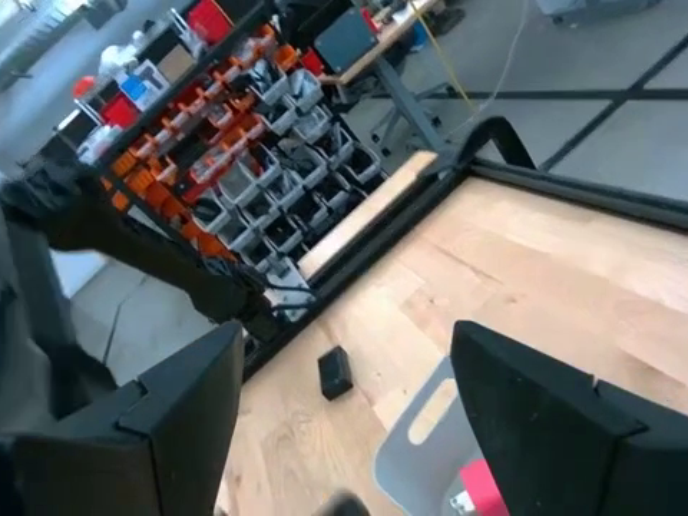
From the viewpoint of this photo, the surface at (449, 129) is 298.1 cm away.
The distance from the camera to the surface at (562, 181) comes out to 52.3 cm.
Of the surface at (111, 175) and the surface at (516, 337), the one farther from the camera is the surface at (111, 175).
Looking at the surface at (555, 168) and the surface at (430, 422), the camera sits closer to the surface at (430, 422).
The surface at (482, 472) sits 32.7 cm from the camera.
The straight-line distance between the surface at (516, 337) and the surface at (555, 168) is 183.2 cm.
The estimated distance from the surface at (449, 129) to the surface at (482, 472) is 287.4 cm.
